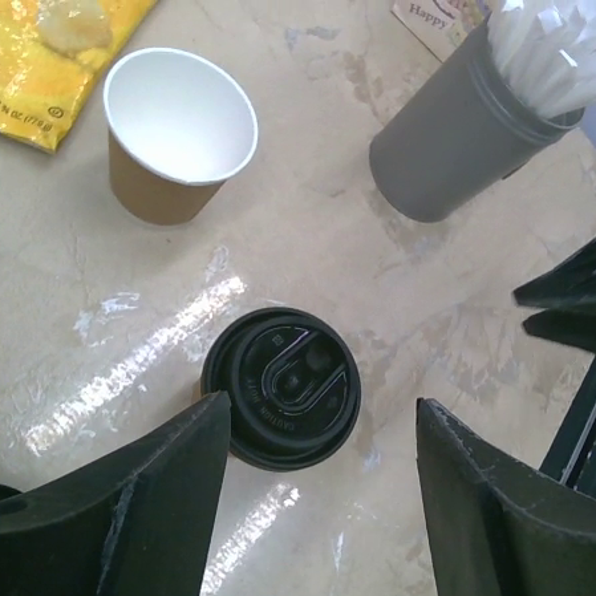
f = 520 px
sideways offset the yellow chip bag @ 15,65 vs gripper
Measure in millimeters.

left by 206

gap between jaw tips and the black lid @ 286,371? Measure in millimeters.

123

Looking at the gripper, is the paper cup @ 183,126 off to its left or its right?

left

How far must you still advance to be level with the paper cup @ 183,126? Measure in millimeters.

212

What advance is still needed to bring the fingertips level with the yellow chip bag @ 15,65? Measure in millimeters.

264

